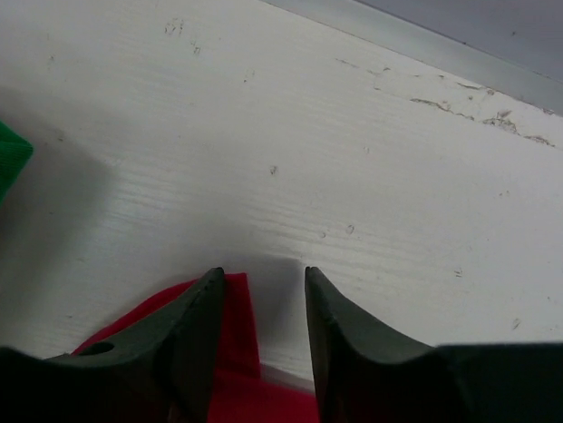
Tell me the distance from the camera to the spot at pixel (x=49, y=152).
Answer: The camera sees the spot at pixel (x=49, y=152) at a depth of 0.143 metres.
Depth of the spot at pixel (x=498, y=54) from the viewer?
Answer: The spot at pixel (x=498, y=54) sits 0.183 metres from the camera.
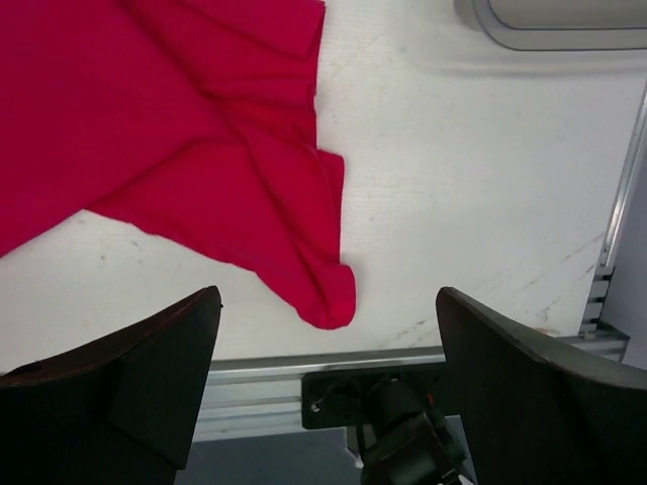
Tell me the distance from the camera to the spot at pixel (x=547, y=321).
Answer: The camera sees the spot at pixel (x=547, y=321) at a depth of 0.456 metres.
Depth of the spot at pixel (x=345, y=174) from the viewer?
Answer: The spot at pixel (x=345, y=174) sits 0.361 metres from the camera.
